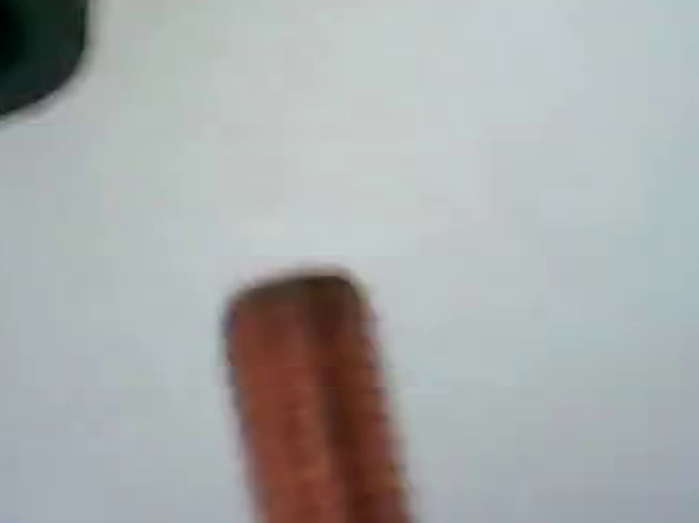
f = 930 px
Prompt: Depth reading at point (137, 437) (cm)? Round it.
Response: 24 centimetres

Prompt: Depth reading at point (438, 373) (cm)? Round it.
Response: 24 centimetres

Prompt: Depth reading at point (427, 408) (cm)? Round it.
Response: 24 centimetres

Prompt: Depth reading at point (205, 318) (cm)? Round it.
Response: 25 centimetres

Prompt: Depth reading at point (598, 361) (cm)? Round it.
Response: 25 centimetres

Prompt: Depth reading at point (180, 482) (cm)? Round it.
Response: 23 centimetres

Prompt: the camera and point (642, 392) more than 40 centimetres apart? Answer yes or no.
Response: no

